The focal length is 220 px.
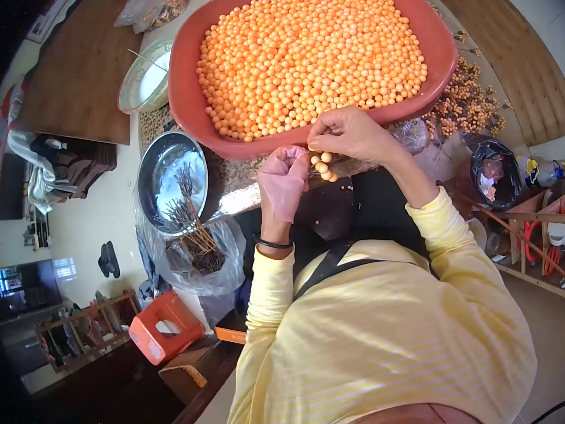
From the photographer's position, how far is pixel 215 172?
39.7cm

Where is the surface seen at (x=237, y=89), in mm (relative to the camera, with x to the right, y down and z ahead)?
(-86, -215, 337)

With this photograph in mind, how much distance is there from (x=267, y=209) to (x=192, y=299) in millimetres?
955

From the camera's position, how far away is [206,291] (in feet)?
2.448

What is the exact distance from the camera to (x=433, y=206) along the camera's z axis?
0.257 metres

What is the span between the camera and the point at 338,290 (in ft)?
0.884

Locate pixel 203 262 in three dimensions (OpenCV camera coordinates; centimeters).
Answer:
(-34.5, 21.3, 87.6)

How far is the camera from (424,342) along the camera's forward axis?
143 millimetres

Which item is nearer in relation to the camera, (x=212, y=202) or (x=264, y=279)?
(x=264, y=279)

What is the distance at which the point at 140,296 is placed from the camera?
41.29 inches

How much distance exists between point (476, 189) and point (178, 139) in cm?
89.9

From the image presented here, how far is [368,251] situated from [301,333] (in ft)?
0.575

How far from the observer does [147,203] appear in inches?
16.20

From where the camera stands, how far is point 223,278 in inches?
29.85

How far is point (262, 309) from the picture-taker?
1.076ft

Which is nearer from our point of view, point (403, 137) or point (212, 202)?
point (403, 137)

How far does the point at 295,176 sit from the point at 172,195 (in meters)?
0.287

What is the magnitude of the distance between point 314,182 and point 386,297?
21.1 centimetres

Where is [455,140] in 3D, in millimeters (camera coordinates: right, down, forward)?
(692, -298, 639)

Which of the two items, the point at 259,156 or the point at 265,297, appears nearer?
the point at 265,297

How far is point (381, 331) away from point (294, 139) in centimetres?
30.2
